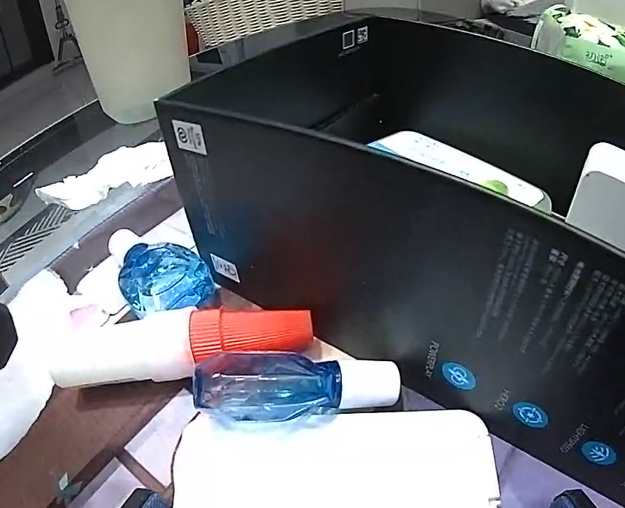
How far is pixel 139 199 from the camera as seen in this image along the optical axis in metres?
0.223

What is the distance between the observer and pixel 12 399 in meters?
0.139

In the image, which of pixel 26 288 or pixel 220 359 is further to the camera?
pixel 26 288

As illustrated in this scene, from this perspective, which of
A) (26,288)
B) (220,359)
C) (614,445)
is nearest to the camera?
(614,445)

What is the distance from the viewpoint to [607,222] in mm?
122

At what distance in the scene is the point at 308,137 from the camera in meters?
0.096

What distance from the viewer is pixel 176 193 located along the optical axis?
22.2 cm

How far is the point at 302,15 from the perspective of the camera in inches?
40.32

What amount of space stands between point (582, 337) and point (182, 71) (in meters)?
0.316

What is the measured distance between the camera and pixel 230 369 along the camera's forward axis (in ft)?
0.380

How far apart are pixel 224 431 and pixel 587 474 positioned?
0.338 ft

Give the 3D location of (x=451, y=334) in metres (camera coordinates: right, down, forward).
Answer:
(0.033, 0.019, 0.103)

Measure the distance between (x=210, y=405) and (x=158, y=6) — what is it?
0.269m

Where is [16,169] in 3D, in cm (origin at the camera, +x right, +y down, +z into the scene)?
(-22.9, -8.1, 29.8)

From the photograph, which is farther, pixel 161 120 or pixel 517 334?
pixel 161 120

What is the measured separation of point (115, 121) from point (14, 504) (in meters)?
0.287

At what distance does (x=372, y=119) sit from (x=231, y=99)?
8.8 centimetres

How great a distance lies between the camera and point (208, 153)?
0.123 meters

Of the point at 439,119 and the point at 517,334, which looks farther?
the point at 439,119

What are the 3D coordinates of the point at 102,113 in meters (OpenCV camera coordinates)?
(-0.176, -0.127, 0.345)

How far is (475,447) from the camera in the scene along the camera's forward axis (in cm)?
10.6

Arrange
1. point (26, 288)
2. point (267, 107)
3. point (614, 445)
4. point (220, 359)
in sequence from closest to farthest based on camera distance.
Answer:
point (614, 445) → point (220, 359) → point (267, 107) → point (26, 288)
